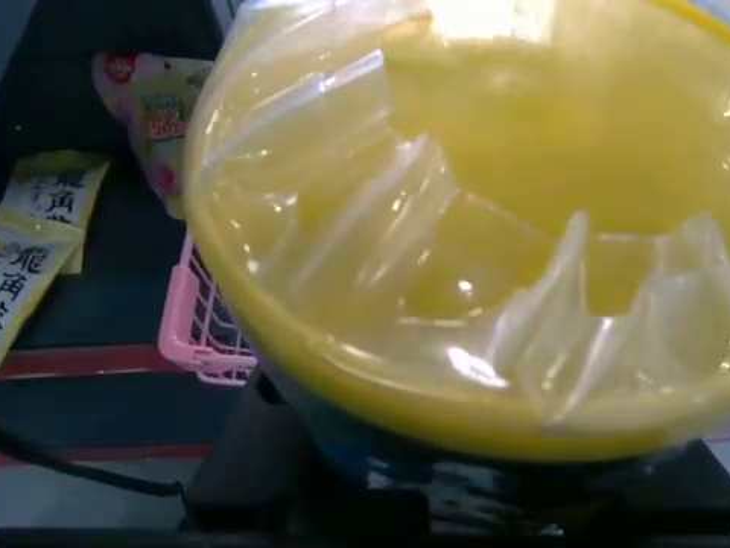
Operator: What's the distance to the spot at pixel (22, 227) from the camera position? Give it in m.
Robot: It's roughly 0.670 m from the lens.
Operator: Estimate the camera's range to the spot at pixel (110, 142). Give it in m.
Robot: Approximately 0.719 m.
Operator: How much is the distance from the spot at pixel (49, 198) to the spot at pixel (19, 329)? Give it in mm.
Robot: 186 mm
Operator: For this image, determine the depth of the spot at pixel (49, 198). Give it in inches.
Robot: That's 27.2 in.
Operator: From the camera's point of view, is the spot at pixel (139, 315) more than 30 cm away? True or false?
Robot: true
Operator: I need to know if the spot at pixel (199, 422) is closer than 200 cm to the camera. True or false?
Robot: true
